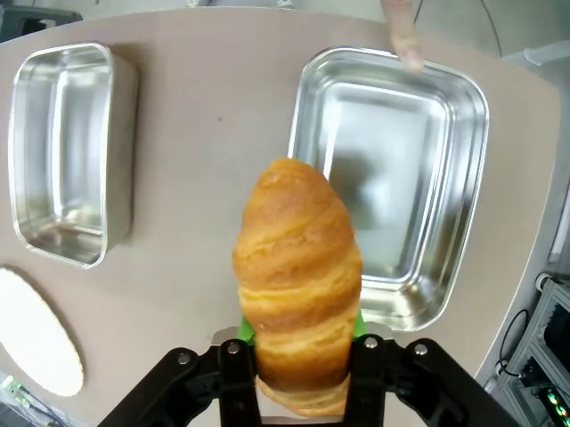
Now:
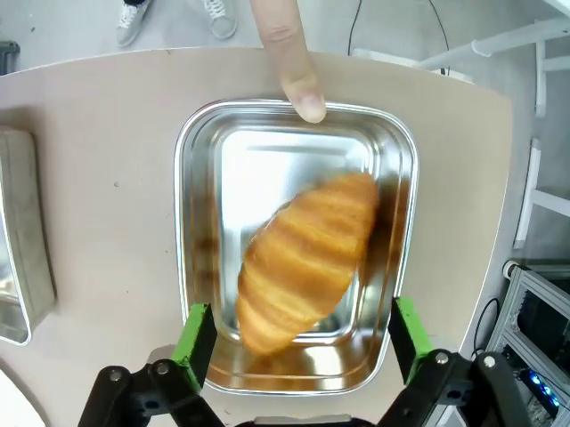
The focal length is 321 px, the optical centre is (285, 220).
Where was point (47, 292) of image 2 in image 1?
[124, 218]
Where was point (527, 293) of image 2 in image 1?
[557, 307]
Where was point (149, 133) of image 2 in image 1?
[257, 76]
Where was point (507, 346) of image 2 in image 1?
[531, 359]
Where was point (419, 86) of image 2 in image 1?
[487, 67]
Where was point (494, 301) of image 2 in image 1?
[524, 312]
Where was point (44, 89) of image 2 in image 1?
[153, 29]
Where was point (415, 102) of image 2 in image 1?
[484, 79]
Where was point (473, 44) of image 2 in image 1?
[525, 52]
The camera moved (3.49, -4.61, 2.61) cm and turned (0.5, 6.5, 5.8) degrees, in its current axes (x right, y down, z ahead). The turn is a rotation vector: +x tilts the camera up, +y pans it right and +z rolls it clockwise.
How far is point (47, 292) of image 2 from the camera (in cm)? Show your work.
In image 1: (124, 218)
Lens distortion: too large to triangulate
Depth by eye ~ 21.8 cm
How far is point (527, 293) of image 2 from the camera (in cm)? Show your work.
In image 1: (557, 307)
Lens distortion: too large to triangulate
Depth by eye ~ 105.1 cm
